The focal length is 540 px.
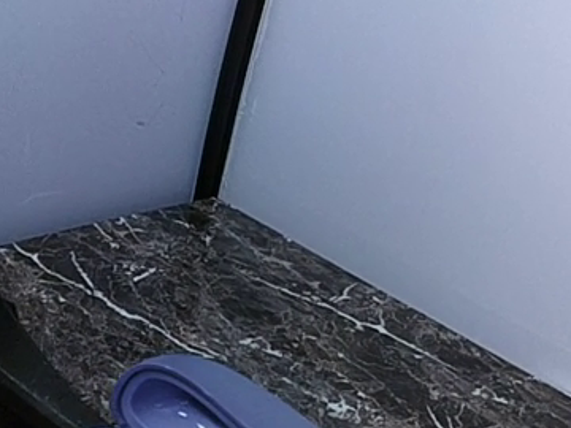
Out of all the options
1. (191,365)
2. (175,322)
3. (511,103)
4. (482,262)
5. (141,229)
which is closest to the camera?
(191,365)

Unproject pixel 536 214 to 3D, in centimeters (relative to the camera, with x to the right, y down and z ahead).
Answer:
(29.6, -0.2, 59.6)

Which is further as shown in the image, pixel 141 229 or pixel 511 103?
pixel 141 229

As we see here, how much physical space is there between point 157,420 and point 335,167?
0.67 meters

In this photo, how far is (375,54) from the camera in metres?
0.69

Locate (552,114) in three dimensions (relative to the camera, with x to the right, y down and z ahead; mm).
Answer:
(305, -119, 568)

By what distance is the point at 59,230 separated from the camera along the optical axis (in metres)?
0.70

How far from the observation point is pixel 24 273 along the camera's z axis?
1.739 feet

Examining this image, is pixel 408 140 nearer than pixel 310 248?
Yes

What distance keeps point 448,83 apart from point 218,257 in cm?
35.9

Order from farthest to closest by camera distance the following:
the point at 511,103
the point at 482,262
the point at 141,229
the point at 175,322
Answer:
1. the point at 141,229
2. the point at 482,262
3. the point at 511,103
4. the point at 175,322

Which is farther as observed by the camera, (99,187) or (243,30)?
(243,30)

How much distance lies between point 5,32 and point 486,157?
0.57m

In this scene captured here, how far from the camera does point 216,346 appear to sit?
20.01 inches

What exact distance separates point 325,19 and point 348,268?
1.161ft

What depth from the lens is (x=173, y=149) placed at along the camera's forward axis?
82.1cm

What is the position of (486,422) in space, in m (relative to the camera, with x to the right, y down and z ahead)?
(0.198, 0.206, 0.487)

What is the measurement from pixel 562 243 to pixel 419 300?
0.21 metres

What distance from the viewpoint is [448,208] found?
665 millimetres

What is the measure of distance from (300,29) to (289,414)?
719 mm

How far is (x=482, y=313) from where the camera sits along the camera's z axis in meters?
0.65

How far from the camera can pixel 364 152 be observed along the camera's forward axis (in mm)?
726

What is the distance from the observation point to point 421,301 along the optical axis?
705mm
